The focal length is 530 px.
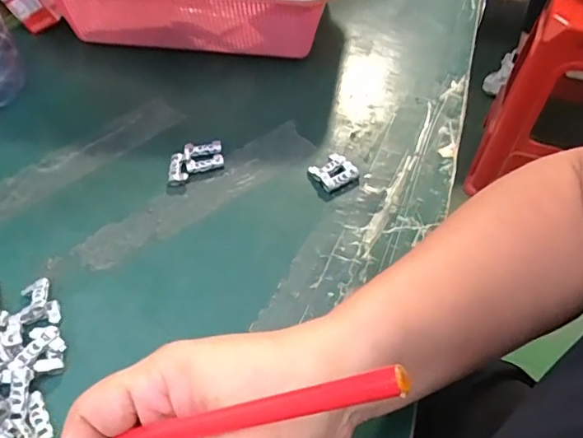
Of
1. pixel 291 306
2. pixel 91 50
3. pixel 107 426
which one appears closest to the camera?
pixel 107 426

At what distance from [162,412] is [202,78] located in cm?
36.6

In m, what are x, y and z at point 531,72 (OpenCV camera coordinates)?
(0.557, -0.339, 1.219)

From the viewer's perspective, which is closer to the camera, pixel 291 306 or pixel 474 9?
pixel 291 306

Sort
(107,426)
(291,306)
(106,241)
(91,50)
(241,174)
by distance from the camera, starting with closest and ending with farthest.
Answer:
(107,426) → (291,306) → (106,241) → (241,174) → (91,50)

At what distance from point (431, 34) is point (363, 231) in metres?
0.293

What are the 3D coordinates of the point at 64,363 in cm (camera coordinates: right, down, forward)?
(-13.6, 8.7, 31.5)

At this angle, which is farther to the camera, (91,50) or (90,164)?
(91,50)

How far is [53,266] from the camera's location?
0.358m

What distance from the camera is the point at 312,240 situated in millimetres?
370

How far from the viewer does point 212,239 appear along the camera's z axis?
378mm

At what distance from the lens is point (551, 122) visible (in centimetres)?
148.6

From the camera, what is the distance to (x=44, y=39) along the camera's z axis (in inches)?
21.89

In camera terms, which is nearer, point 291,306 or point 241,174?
point 291,306

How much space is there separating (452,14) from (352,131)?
238 mm

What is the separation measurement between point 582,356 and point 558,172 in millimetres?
124

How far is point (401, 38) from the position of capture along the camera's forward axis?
0.565m

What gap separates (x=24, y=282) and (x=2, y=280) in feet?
0.050

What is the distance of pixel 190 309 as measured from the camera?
1.113 ft

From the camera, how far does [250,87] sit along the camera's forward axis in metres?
0.499

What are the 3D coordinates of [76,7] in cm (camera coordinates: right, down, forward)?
(-20.1, -19.7, 49.1)

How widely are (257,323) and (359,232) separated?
10.1 cm

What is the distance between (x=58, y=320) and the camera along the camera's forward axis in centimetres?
32.9
